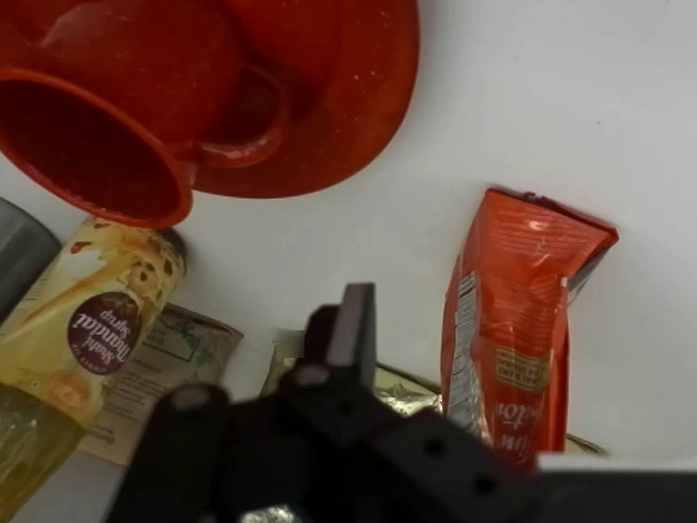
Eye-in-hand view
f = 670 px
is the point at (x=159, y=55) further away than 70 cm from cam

No

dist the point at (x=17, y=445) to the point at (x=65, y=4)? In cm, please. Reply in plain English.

Looks like 25.1 cm.

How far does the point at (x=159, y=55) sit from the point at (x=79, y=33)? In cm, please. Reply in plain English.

Roughly 3.1 cm.

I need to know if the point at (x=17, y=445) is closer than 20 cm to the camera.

No

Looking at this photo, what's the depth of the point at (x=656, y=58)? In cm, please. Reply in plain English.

Roughly 26.2 cm.

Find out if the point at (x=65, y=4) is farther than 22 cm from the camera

Yes

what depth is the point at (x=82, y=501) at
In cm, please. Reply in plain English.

Roughly 54.4 cm.

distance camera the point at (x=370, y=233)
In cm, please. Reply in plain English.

Somewhere near 42.8 cm.

